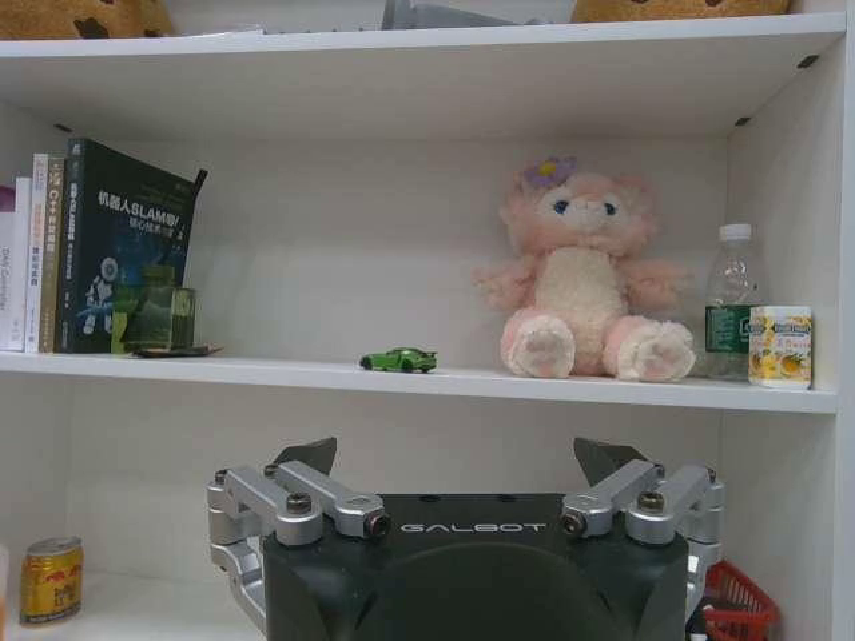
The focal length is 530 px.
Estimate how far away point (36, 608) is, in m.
0.649
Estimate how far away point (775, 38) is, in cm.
48.0
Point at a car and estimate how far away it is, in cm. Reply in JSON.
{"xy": [398, 358], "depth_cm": 52.5}
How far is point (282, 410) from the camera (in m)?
0.770
